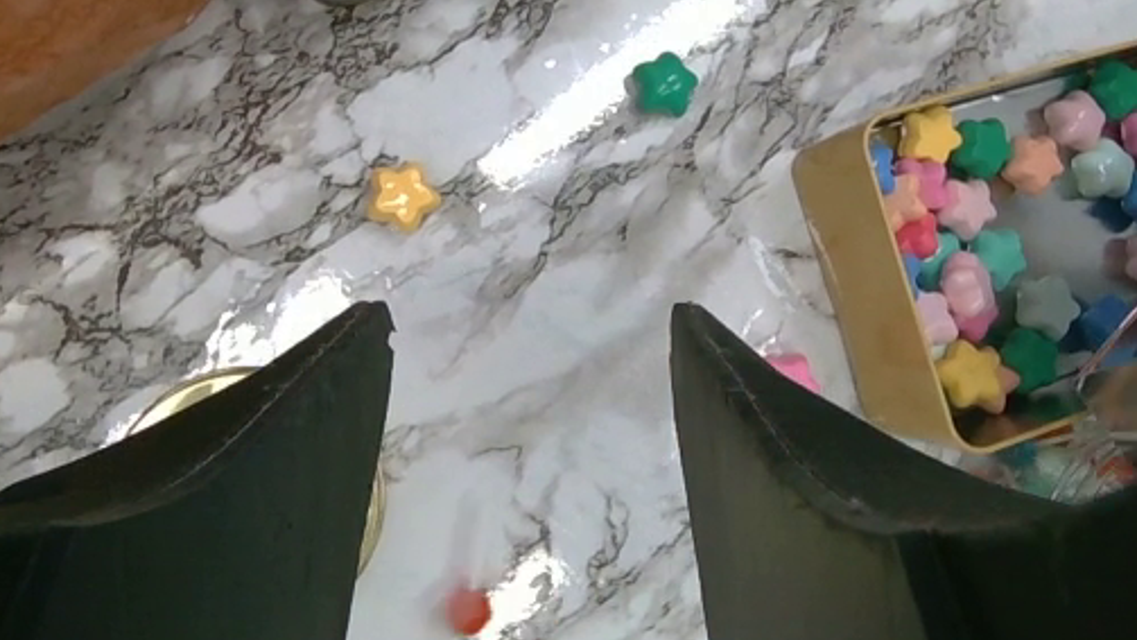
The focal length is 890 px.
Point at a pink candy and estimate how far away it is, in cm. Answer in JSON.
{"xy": [1074, 118], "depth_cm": 34.1}
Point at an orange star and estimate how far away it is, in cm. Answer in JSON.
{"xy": [401, 202], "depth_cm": 28.7}
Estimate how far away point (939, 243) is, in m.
0.323
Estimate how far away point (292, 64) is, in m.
0.300
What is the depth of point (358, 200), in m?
0.299
